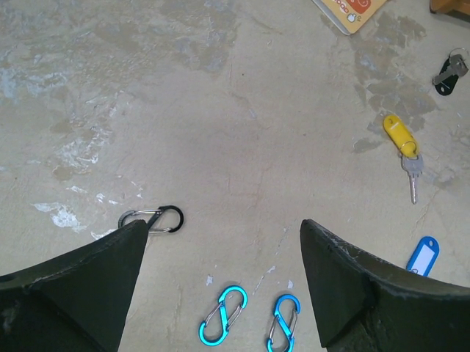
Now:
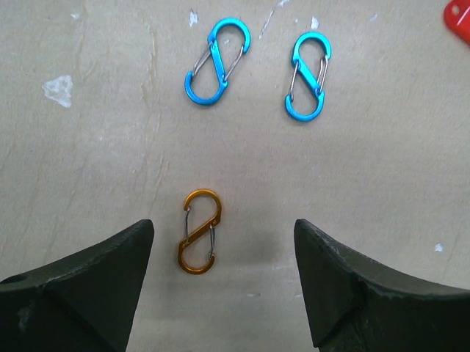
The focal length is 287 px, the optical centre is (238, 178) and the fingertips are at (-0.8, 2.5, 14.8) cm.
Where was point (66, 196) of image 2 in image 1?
out of view
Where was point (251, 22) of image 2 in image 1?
[248, 283]
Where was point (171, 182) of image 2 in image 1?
out of view
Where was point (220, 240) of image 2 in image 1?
out of view
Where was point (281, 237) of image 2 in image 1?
out of view
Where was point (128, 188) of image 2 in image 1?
out of view
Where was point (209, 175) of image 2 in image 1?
out of view
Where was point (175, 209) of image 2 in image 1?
out of view
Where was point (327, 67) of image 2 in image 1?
[296, 319]
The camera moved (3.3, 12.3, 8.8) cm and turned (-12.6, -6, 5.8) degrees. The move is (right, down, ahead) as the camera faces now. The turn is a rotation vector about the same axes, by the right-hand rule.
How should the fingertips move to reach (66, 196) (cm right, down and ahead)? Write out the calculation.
In image 1: out of view, so can't triangulate
Depth by eye: about 16.3 cm
Right of the camera: about -9.9 cm
Down from the camera: about 1.1 cm
Offset = (right, down, depth) - fingertips = (-9.9, 1.1, 16.3) - (-0.8, 2.5, 14.8) = (-9.1, -1.4, 1.5) cm
Is that point where the fingertips would close? no
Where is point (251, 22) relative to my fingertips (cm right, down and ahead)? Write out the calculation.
In image 1: (248, 283)
Lens distortion: small
Without the rotation = (248, 283) rotated by (12.6, 6, -5.8) degrees = (284, 214)
Parallax in y = 214 - 22 = 192 px
Pixels from centre = 214 - 178 = 36 px
Depth = (focal length * move down - pixels from centre * move ahead) / parallax = (287 * 12.3 - 36 * 8.8) / 192 = (3530.1 - 316.8) / 192 = 3213.3 / 192 = 16.7 cm
Right of the camera = (x - centre x) * depth / focal length = (251 - 238) * 16.7 / 287 = 0.8 cm
Down from the camera = (y - centre y) * depth / focal length = (22 - 178) * 16.7 / 287 = -9.1 cm
Offset = (right, down, depth) - fingertips = (0.8, -9.1, 16.7) - (-0.8, 2.5, 14.8) = (1.6, -11.6, 1.9) cm
Is that point where the fingertips would close? no
